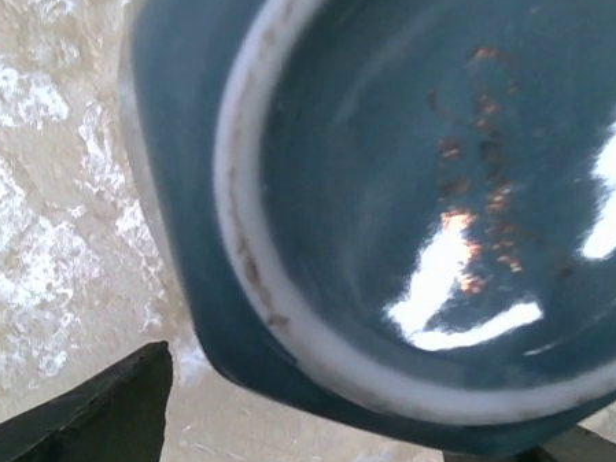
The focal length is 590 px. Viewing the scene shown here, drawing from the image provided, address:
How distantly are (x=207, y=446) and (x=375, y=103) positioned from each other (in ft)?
0.522

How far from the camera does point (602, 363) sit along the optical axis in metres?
0.062

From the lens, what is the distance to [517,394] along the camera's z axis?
0.063 metres

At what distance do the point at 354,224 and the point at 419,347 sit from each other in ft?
0.051

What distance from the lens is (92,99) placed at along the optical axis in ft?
0.499

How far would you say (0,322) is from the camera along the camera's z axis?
0.562 feet

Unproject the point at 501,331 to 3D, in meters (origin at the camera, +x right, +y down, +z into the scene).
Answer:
(0.021, 0.011, 0.062)

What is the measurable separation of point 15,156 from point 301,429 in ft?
0.378

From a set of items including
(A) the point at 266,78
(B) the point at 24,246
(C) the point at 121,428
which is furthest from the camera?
(B) the point at 24,246

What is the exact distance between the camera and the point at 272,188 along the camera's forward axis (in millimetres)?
58

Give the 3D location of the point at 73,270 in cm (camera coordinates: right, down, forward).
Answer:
(-6.5, 1.1, 16.7)

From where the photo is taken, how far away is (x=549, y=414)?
65 mm

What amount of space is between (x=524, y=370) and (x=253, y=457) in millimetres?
146

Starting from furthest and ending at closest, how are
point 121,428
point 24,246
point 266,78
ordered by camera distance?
point 24,246 > point 121,428 > point 266,78

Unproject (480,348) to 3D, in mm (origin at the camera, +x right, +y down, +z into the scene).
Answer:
(19, 13, 63)

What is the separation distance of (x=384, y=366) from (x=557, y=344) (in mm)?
19

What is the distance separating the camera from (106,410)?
0.104 meters

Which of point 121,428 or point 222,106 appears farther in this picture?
point 121,428

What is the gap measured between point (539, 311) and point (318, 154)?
29mm

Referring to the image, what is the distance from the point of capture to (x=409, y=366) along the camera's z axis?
6.3cm

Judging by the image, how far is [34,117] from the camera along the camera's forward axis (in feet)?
0.502

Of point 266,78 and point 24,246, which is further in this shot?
point 24,246

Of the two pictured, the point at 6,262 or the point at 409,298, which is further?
the point at 6,262
